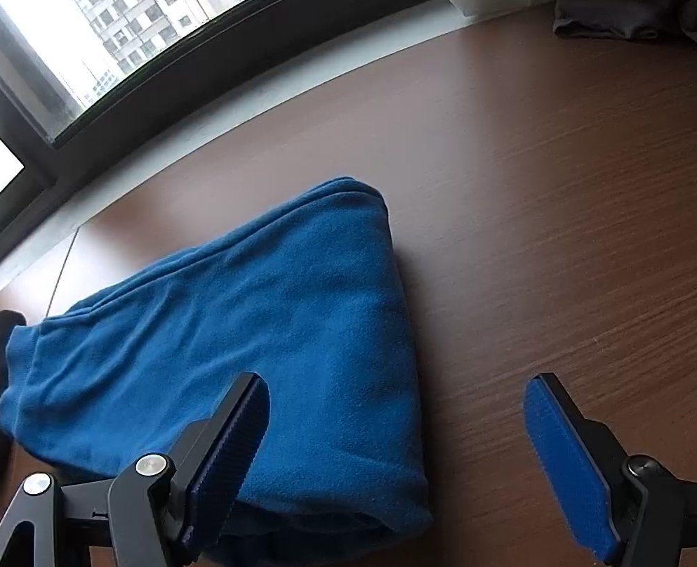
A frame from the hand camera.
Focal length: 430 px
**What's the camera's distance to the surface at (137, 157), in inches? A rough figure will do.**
21 in, roughly.

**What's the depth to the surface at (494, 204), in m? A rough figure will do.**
I'd say 0.23 m.

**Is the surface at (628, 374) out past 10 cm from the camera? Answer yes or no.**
yes

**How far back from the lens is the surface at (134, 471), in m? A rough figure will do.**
0.07 m, roughly.

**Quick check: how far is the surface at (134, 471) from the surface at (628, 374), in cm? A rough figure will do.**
Around 18 cm, point to point.

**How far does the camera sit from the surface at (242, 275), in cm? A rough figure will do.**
The camera is 22 cm from the surface at (242, 275).

